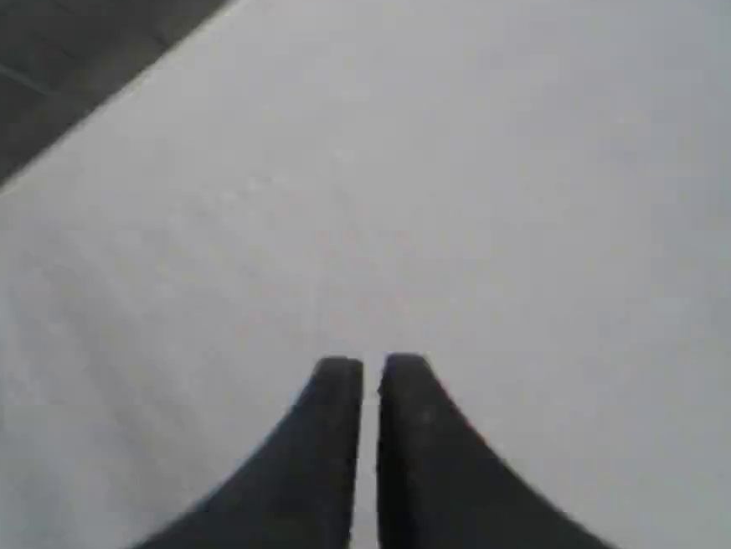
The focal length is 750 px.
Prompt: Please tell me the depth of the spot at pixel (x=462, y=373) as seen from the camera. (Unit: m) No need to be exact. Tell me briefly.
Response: Roughly 0.80 m.

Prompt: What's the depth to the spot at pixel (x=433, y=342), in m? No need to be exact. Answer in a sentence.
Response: The spot at pixel (x=433, y=342) sits about 0.82 m away.

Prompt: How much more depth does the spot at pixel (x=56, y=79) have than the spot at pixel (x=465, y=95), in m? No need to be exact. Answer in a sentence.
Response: My estimate is 1.18 m.

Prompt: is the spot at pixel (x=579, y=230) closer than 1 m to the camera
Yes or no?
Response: Yes

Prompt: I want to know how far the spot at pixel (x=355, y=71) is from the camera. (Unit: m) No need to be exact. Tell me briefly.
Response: 0.93 m, roughly.

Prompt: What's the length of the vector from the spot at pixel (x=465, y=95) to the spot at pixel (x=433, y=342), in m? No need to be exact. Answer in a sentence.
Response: It's about 0.29 m.

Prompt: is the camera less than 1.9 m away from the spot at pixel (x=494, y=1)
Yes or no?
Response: Yes

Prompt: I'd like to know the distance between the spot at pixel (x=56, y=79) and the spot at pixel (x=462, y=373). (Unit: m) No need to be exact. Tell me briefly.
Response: About 1.70 m.

